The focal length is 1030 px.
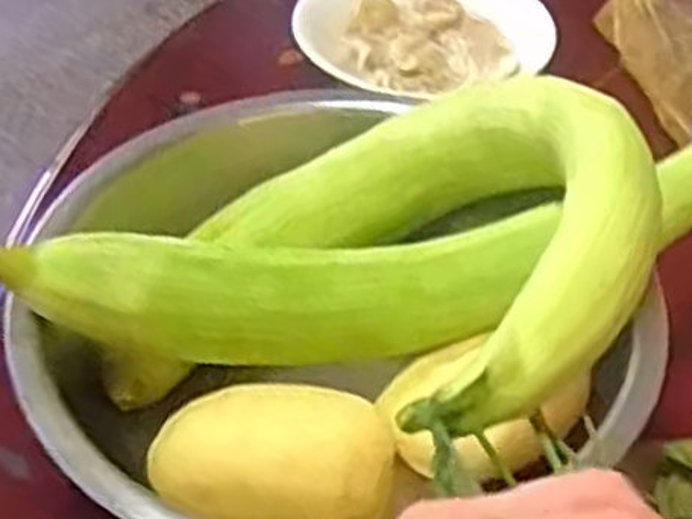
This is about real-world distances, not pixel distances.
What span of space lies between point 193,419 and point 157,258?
0.069m

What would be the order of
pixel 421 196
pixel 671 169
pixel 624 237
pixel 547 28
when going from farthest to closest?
1. pixel 547 28
2. pixel 421 196
3. pixel 671 169
4. pixel 624 237

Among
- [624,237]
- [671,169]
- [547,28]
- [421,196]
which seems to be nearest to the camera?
[624,237]

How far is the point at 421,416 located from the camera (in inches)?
15.13

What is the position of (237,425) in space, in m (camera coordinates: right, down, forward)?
(-0.044, 0.068, 0.439)

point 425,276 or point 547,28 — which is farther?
point 547,28

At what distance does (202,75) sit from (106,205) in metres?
0.292

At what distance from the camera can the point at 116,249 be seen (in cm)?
44.3

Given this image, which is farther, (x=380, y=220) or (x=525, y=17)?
(x=525, y=17)

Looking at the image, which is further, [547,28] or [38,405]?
[547,28]

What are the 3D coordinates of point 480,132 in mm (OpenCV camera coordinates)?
(65, -61, 492)

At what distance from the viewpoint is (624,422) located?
1.380 feet

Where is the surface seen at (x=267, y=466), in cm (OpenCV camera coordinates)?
(-3.1, 8.4, 43.2)

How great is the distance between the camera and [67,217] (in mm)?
505

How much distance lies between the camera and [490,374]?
0.371m

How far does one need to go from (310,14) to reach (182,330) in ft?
1.010

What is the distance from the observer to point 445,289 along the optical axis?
0.474 meters

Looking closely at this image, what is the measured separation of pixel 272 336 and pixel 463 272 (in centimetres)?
9.1

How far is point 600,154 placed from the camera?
40.5 cm

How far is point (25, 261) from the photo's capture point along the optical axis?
0.432m

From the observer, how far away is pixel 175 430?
44.3cm

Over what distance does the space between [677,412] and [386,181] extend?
181mm

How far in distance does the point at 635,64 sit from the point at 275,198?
0.999 ft
